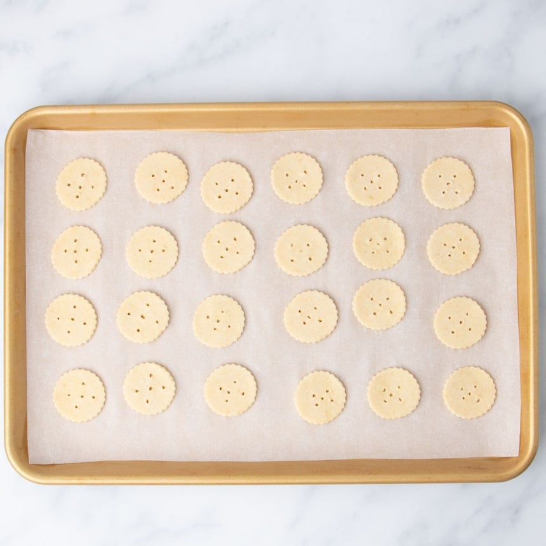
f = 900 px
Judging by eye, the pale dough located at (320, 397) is 30 inches from the camera.
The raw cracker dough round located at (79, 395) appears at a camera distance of 30 inches.
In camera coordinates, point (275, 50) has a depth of 31 inches.
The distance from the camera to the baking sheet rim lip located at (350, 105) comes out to 30 inches.
